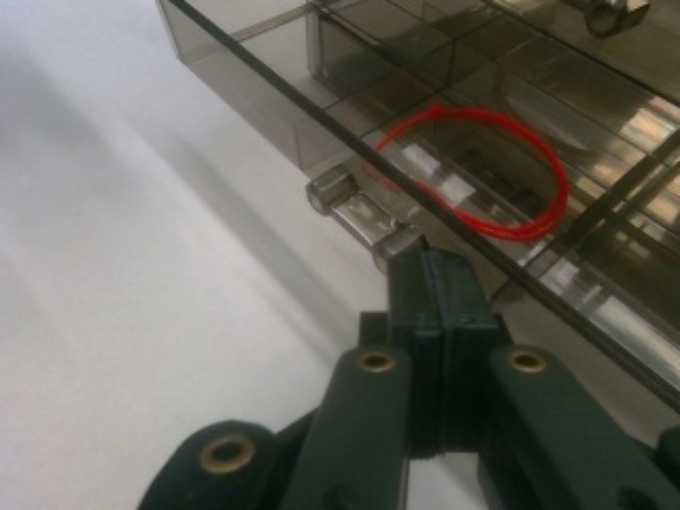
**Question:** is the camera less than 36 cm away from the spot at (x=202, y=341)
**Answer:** Yes.

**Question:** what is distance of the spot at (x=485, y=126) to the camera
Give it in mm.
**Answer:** The camera is 192 mm from the spot at (x=485, y=126).

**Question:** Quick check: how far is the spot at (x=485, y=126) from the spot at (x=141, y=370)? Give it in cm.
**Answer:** ~16 cm

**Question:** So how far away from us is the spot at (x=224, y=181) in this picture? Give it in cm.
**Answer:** Close to 19 cm.

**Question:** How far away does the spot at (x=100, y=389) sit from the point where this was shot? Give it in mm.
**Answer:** Estimated at 140 mm.

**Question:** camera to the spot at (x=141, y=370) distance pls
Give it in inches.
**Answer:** It's roughly 6 in from the lens.

